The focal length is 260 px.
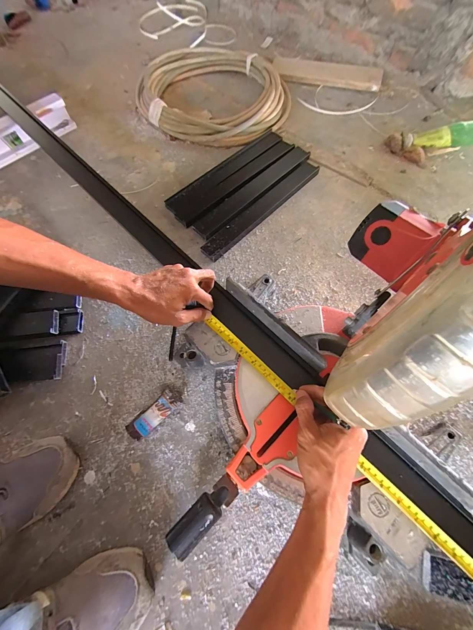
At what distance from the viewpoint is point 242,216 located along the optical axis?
63.0 centimetres

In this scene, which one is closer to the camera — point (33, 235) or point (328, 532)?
point (328, 532)

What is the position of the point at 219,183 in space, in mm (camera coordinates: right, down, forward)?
(-44, -333, 664)

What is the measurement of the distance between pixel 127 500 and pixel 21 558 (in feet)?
0.523

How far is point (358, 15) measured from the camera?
770 millimetres

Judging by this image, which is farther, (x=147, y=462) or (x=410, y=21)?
(x=410, y=21)

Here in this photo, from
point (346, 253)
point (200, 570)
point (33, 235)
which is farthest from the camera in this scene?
point (346, 253)

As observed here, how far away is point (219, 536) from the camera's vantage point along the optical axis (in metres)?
0.396

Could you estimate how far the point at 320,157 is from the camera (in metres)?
0.708

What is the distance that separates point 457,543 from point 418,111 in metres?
1.014

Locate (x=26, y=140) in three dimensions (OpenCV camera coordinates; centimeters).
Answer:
(-56.0, -46.5, 70.2)

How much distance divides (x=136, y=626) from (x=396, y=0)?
141.1cm

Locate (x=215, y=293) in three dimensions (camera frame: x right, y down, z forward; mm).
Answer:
(-38, -38, 467)

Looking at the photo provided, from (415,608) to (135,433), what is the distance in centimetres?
47.4

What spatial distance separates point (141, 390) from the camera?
0.484m

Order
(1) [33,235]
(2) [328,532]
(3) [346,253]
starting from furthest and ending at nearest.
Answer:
1. (3) [346,253]
2. (1) [33,235]
3. (2) [328,532]

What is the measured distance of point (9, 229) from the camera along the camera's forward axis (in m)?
0.278

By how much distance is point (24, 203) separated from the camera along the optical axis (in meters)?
0.663

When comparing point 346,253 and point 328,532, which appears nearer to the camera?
point 328,532

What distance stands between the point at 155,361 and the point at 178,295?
0.645 feet

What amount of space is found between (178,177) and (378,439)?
71.0cm

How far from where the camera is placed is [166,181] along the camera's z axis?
681 mm

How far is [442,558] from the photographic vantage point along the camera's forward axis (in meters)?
0.369
